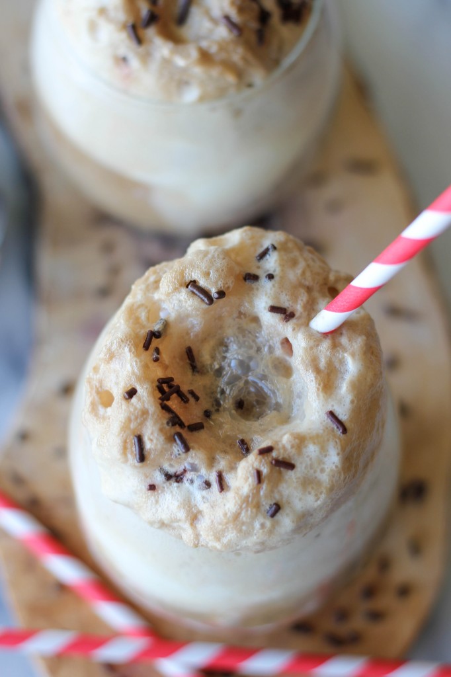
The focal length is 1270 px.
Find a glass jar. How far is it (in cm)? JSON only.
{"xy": [245, 403], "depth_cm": 29.7}
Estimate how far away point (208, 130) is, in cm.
35.3
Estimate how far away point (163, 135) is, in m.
0.355
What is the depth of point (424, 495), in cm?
38.2
